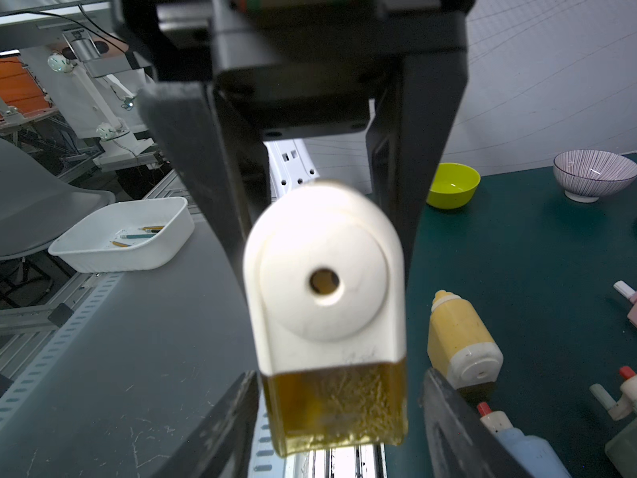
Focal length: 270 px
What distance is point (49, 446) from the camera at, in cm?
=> 33.3 cm.
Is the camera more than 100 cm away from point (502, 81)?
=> No.
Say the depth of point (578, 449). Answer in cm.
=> 23.4 cm.
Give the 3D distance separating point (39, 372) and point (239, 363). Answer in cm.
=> 30.1 cm.
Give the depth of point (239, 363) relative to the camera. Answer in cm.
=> 36.1 cm.
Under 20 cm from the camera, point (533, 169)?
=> No.
